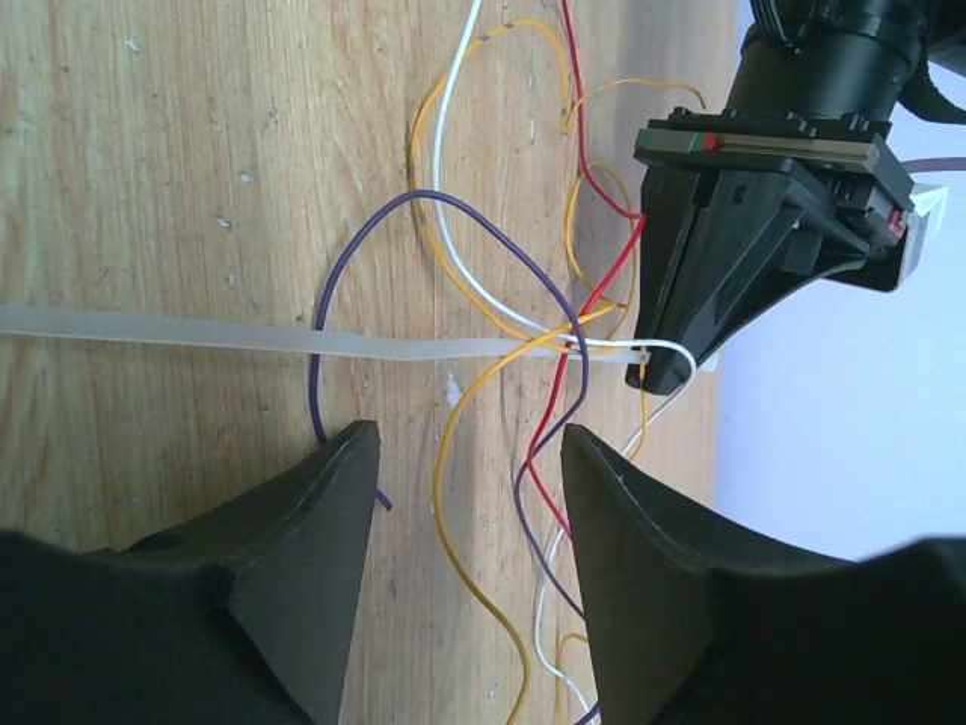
the pale straight strip located at (101, 325) L-R distance from jaws (millimeters) = left by 60
